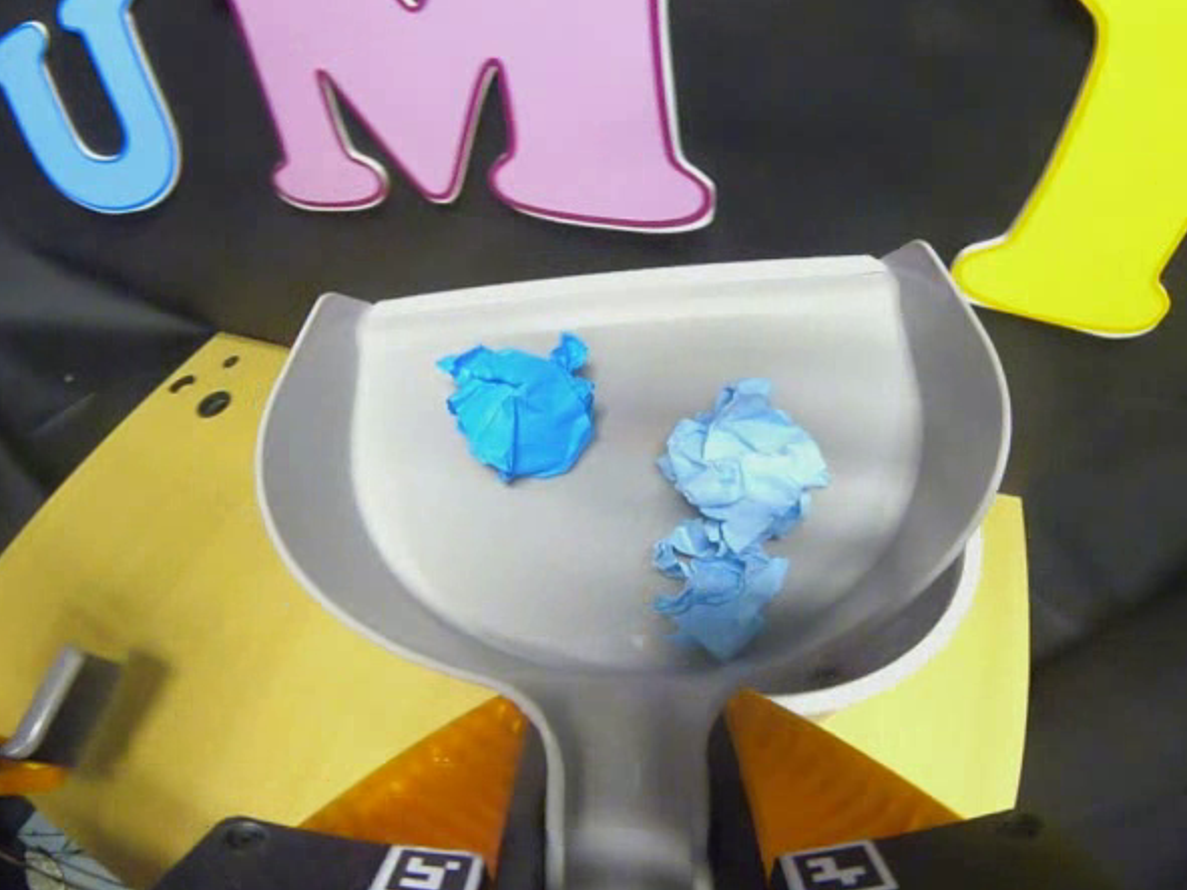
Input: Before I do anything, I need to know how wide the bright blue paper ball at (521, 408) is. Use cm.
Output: 4.2 cm
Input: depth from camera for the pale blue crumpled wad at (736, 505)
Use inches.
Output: 6.5 in
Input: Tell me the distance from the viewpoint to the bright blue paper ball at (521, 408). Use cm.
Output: 18.3 cm
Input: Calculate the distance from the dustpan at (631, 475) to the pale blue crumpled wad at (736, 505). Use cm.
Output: 3.1 cm
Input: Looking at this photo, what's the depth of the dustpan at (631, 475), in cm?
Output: 17.6 cm
